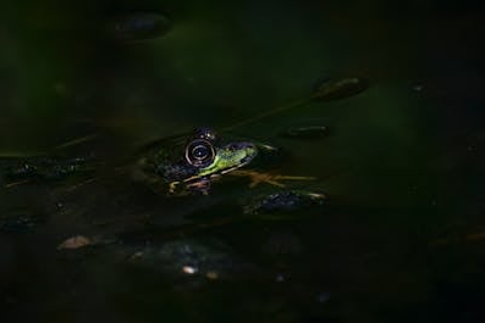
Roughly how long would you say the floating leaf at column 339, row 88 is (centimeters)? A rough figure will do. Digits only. 2
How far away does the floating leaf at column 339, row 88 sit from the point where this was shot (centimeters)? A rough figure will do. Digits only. 45
